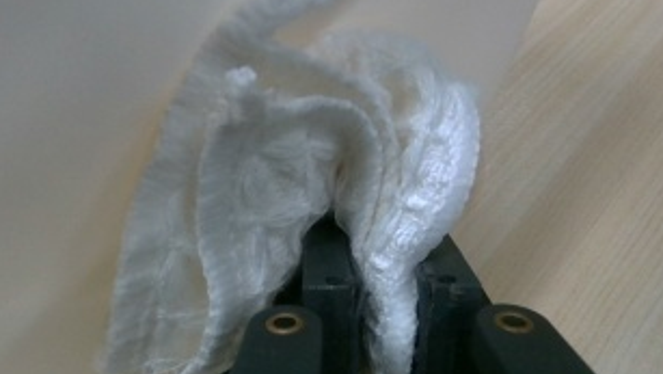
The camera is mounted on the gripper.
In this photo, of the cloth at pixel [307, 171] and the bin wall at pixel [5, 117], the more distant one is the bin wall.
In this photo, of the point at [348, 117] and the point at [72, 145], the more distant one is the point at [72, 145].
In this photo, of the point at [443, 158] and the point at [76, 139], the more distant one is the point at [76, 139].
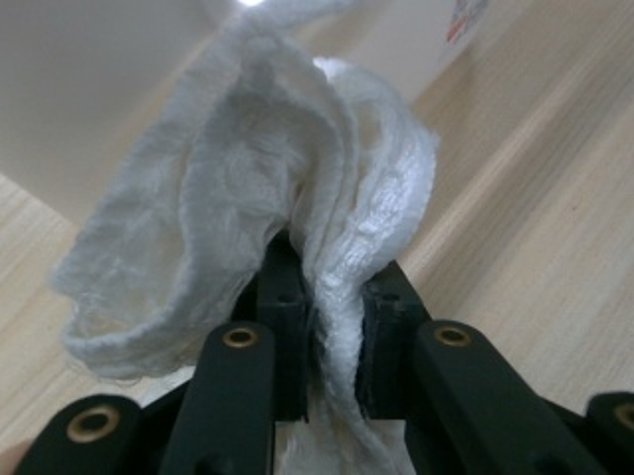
In this photo, of the crumpled white cloth at pixel [262, 149] and the point at [579, 361], the more distant one is the point at [579, 361].
In this photo, of the point at [369, 228] and the point at [444, 402], the more distant one is the point at [369, 228].
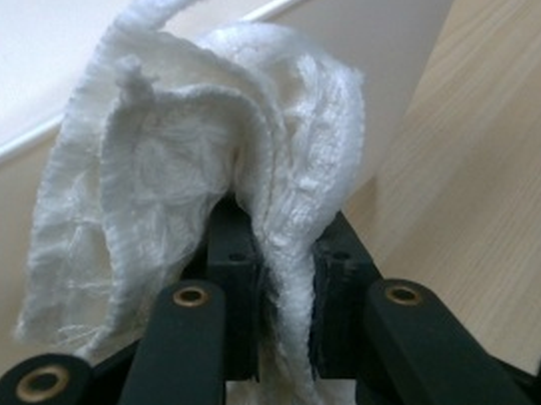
In this photo, of the point at [536, 132] and the point at [226, 272], the more distant one is the point at [536, 132].
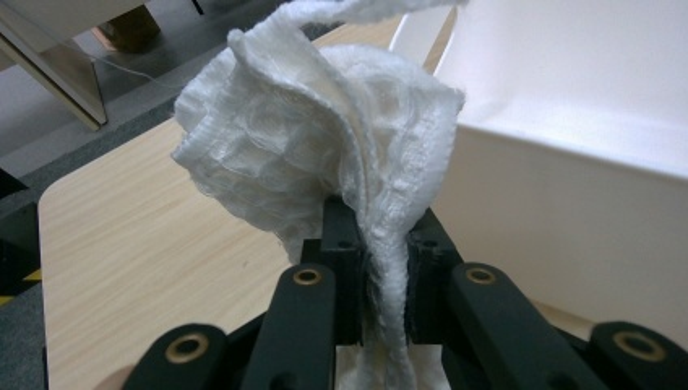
In this photo, of the white cloth at pixel [317, 138] and the point at [476, 80], the more distant one is the point at [476, 80].
